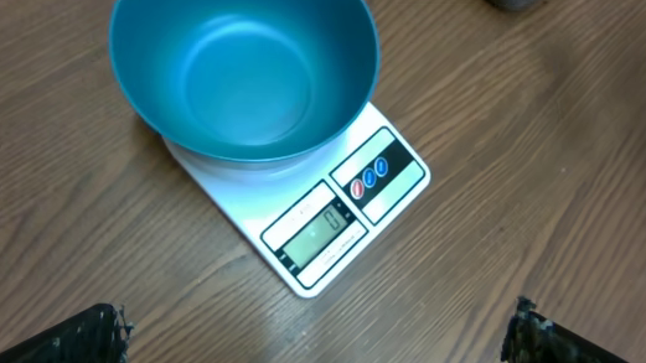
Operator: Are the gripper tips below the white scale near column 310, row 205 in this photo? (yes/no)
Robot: yes
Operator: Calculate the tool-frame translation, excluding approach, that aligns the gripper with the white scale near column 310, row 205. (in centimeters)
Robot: left: 0.6 cm, down: 7.8 cm
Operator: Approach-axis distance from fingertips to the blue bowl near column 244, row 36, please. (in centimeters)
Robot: 26.6 cm
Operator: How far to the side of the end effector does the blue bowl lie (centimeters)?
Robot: left: 5.9 cm
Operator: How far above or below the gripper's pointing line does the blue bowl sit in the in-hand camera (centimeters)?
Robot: up: 3.8 cm
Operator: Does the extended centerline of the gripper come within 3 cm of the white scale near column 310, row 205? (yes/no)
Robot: no
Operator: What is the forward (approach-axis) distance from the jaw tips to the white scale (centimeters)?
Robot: 20.1 cm
